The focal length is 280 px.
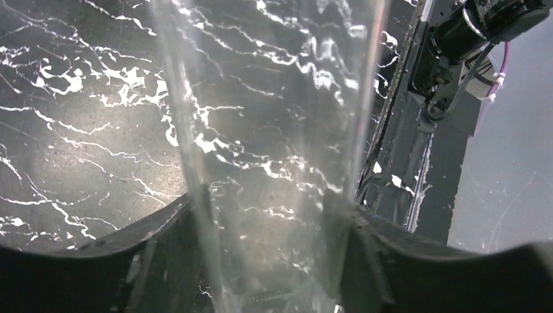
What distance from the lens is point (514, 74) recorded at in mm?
442

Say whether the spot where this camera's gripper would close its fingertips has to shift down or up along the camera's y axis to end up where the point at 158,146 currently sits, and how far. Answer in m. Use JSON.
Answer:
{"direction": "up", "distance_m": 0.031}

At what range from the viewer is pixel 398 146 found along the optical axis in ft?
1.164

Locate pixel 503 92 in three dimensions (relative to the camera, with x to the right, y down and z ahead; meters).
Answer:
(0.356, -0.103, 0.427)

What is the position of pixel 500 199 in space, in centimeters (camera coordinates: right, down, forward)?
(30.9, 5.5, 37.5)

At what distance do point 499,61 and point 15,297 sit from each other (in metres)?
0.588

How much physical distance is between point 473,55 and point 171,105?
40.8 cm

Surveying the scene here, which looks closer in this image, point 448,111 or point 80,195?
point 80,195

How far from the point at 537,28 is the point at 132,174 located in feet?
2.230

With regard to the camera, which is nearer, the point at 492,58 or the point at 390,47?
the point at 390,47

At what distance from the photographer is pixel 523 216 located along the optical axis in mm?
378

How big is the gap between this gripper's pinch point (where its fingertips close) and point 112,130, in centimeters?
20.3

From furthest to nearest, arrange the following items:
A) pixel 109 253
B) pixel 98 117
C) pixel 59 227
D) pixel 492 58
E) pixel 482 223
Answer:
pixel 492 58 > pixel 482 223 > pixel 98 117 > pixel 59 227 > pixel 109 253

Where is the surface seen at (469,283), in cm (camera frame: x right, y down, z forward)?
(3.4, 2.1, 4.7)

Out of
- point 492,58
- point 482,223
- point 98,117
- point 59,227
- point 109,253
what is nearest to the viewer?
point 109,253

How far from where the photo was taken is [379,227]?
3.59 inches

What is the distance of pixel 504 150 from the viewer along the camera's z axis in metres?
0.399

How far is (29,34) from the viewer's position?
276 mm

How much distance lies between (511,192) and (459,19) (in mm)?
243

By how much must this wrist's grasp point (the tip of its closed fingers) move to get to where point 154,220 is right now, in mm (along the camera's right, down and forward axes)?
(-38, 4, -52)

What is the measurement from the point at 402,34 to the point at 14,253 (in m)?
0.469

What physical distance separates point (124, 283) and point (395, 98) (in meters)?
0.383

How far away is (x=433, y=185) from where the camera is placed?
1.158ft

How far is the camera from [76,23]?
0.290 meters

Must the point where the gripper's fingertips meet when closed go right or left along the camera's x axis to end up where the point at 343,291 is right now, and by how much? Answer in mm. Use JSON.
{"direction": "right", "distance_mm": 32}

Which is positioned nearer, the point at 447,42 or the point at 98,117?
the point at 98,117

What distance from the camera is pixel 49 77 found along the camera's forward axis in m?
0.271
